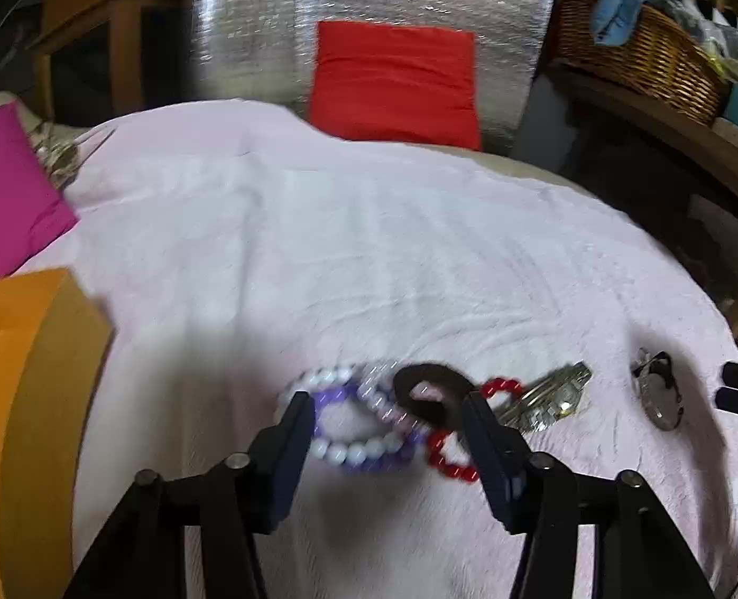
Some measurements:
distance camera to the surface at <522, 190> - 41.3 cm.
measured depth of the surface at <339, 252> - 26.6 cm.
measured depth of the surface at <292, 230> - 28.7 cm.
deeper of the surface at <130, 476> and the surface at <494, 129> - The surface at <494, 129>.
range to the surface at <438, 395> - 16.5 cm.
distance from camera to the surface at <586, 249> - 32.1 cm.
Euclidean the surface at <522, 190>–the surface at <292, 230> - 32.9 cm.
